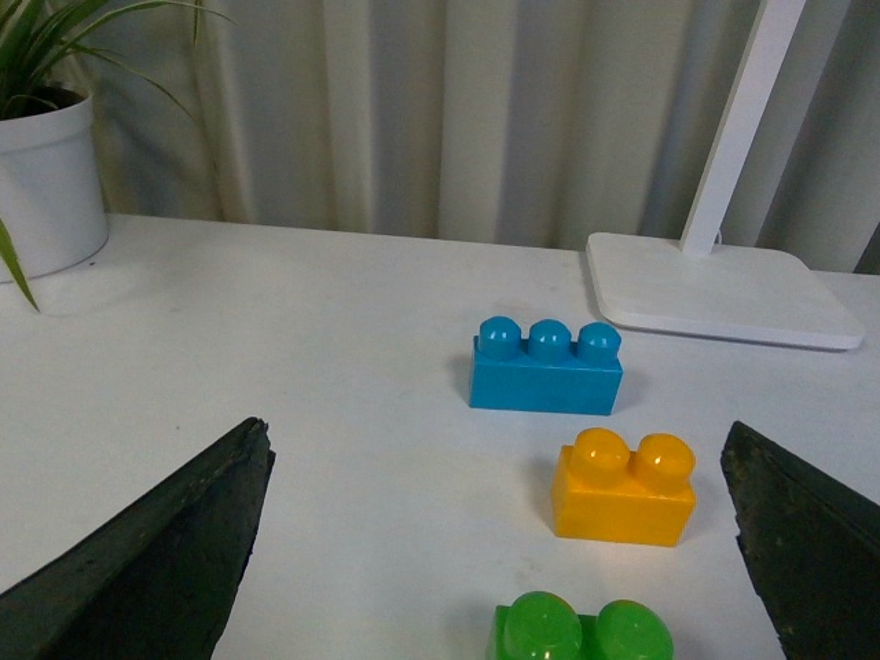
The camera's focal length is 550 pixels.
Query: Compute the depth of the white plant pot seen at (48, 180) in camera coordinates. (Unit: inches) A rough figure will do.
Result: That's 18 inches.
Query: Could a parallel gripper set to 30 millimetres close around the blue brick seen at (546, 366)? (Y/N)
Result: N
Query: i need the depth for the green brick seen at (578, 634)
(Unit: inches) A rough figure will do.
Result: Its depth is about 8 inches.
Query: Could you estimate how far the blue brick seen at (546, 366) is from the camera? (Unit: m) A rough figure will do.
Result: I'd estimate 0.35 metres.
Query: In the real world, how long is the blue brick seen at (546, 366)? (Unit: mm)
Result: Maybe 97 millimetres.
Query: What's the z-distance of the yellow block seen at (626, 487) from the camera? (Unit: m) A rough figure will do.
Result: Estimated at 0.27 metres.
